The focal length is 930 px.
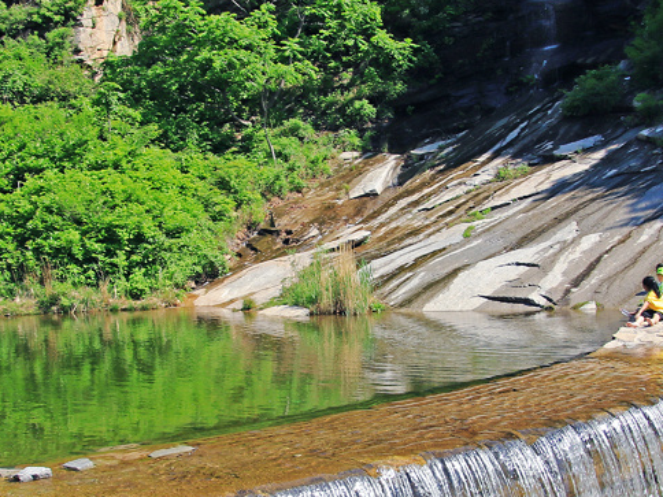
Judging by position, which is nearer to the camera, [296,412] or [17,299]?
[296,412]

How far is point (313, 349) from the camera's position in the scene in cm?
1305

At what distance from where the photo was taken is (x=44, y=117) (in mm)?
23165

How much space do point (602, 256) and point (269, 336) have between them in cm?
649

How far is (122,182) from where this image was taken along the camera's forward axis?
21077mm

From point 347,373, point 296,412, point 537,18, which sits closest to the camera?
point 296,412

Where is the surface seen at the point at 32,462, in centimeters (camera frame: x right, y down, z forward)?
(-236, 169, 718)

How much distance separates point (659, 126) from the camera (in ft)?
67.6

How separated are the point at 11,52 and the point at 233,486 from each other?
23.2 metres

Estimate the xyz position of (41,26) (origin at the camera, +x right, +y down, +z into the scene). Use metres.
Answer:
(-8.90, -6.76, 28.85)

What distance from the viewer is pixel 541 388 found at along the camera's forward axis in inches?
356

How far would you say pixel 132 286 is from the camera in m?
20.4

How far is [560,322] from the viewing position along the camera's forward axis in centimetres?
1467

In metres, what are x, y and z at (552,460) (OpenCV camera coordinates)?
(1.67, 1.61, 6.98)

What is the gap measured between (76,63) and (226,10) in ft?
15.9

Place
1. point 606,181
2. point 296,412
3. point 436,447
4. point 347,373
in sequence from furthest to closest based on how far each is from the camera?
1. point 606,181
2. point 347,373
3. point 296,412
4. point 436,447

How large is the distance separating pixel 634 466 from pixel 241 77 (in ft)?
64.4

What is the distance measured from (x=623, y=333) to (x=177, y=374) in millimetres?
5589

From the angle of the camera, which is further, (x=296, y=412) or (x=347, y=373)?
(x=347, y=373)

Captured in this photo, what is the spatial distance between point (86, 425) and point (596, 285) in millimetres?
10608

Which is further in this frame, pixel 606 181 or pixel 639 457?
pixel 606 181

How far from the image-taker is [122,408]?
9283mm

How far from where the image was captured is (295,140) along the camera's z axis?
1021 inches
